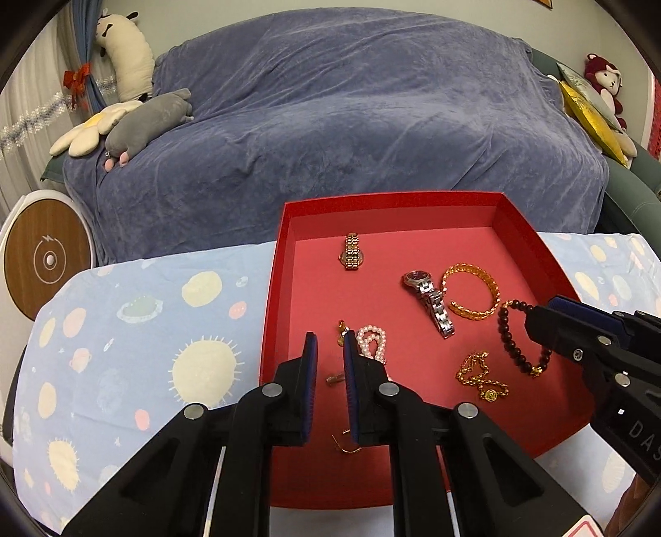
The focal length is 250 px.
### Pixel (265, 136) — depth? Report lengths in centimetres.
59.4 centimetres

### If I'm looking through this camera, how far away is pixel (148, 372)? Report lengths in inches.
6.9 inches

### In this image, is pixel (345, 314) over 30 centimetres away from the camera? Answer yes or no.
no

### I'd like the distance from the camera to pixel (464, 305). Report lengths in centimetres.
19.9 centimetres

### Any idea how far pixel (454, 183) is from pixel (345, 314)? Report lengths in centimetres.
60.4 centimetres

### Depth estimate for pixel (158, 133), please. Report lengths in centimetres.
70.3 centimetres

